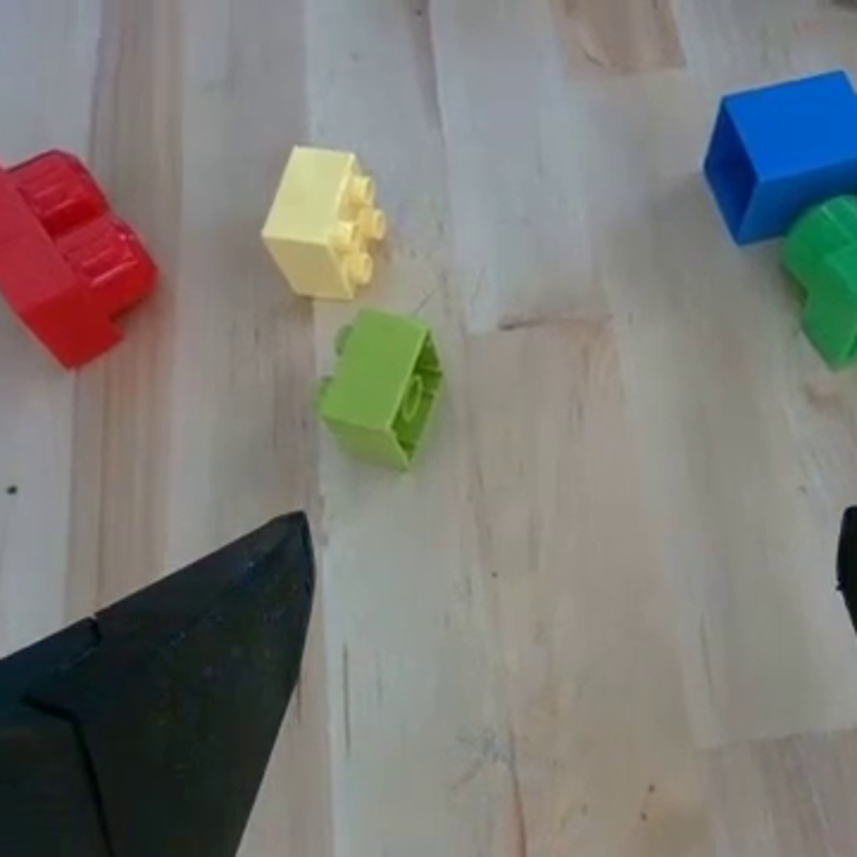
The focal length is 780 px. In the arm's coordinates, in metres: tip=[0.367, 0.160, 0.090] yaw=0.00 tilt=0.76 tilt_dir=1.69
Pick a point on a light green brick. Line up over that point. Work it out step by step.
Light green brick: at (384, 382)
Spot straight below the gripper: (608, 643)
Offset right in the image ≈ -0.054 m
Offset up in the image ≈ 0.060 m
Image right, in the arm's axes = (cos(yaw), sin(yaw)) = (cos(0.00), sin(0.00)) = (1.000, 0.000)
Image up, in the arm's axes = (-sin(yaw), cos(yaw)) = (0.000, 1.000)
Move = offset right · image right + offset up · image up = -0.054 · (1.000, 0.000) + 0.060 · (0.000, 1.000) = (-0.054, 0.060) m
Target = tip + move = (0.367, 0.160) + (-0.054, 0.060) = (0.313, 0.220) m
Length of the move = √((-0.054)² + 0.060²) = 0.081 m
Lined up to begin with (within 0.02 m)? 0.081 ≥ 0.02, so no
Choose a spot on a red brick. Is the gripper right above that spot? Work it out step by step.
Red brick: at (39, 251)
Spot straight below the gripper: (608, 643)
Offset right in the image ≈ -0.154 m
Offset up in the image ≈ 0.102 m
Image right, in the arm's axes = (cos(yaw), sin(yaw)) = (cos(0.00), sin(0.00)) = (1.000, 0.000)
Image up, in the arm's axes = (-sin(yaw), cos(yaw)) = (0.000, 1.000)
Move = offset right · image right + offset up · image up = -0.154 · (1.000, 0.000) + 0.102 · (0.000, 1.000) = (-0.154, 0.102) m
Target = tip + move = (0.367, 0.160) + (-0.154, 0.102) = (0.213, 0.262) m
Length of the move = √((-0.154)² + 0.102²) = 0.185 m
Lined up (within 0.02 m)? 0.185 ≥ 0.02, so no
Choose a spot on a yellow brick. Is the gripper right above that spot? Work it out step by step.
Yellow brick: at (324, 222)
Spot straight below the gripper: (608, 643)
Offset right in the image ≈ -0.074 m
Offset up in the image ≈ 0.109 m
Image right, in the arm's axes = (cos(yaw), sin(yaw)) = (cos(0.00), sin(0.00)) = (1.000, 0.000)
Image up, in the arm's axes = (-sin(yaw), cos(yaw)) = (0.000, 1.000)
Move = offset right · image right + offset up · image up = -0.074 · (1.000, 0.000) + 0.109 · (0.000, 1.000) = (-0.074, 0.109) m
Target = tip + move = (0.367, 0.160) + (-0.074, 0.109) = (0.293, 0.269) m
Length of the move = √((-0.074)² + 0.109²) = 0.132 m
Lined up (within 0.02 m)? 0.132 ≥ 0.02, so no
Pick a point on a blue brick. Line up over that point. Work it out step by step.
Blue brick: at (812, 148)
Spot straight below the gripper: (608, 643)
Offset right in the image ≈ 0.063 m
Offset up in the image ≈ 0.130 m
Image right, in the arm's axes = (cos(yaw), sin(yaw)) = (cos(0.00), sin(0.00)) = (1.000, 0.000)
Image up, in the arm's axes = (-sin(yaw), cos(yaw)) = (0.000, 1.000)
Move = offset right · image right + offset up · image up = 0.063 · (1.000, 0.000) + 0.130 · (0.000, 1.000) = (0.063, 0.130) m
Target = tip + move = (0.367, 0.160) + (0.063, 0.130) = (0.430, 0.290) m
Length of the move = √(0.063² + 0.130²) = 0.144 m
Lined up to begin with (within 0.02 m)? 0.144 ≥ 0.02, so no
